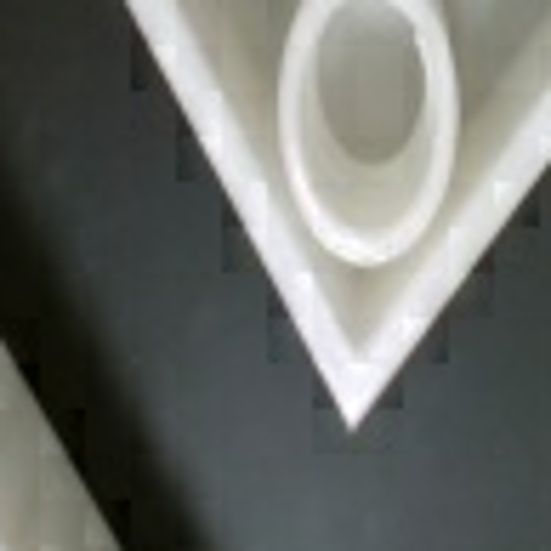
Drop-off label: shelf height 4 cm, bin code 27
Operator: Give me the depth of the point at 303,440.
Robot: approx. 0.208 m
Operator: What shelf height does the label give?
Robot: 4 cm
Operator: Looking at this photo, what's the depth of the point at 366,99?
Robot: approx. 0.189 m
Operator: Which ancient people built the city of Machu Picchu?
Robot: The Inca built Machu Picchu in the mountains of what is now Peru.
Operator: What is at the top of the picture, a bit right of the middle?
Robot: A white part with a round ring
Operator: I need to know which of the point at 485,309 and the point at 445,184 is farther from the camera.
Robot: the point at 485,309
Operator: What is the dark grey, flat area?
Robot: It looks like a plain dark surface that the pale pieces are on or above.
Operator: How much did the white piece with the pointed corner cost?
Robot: Can't tell from the photo
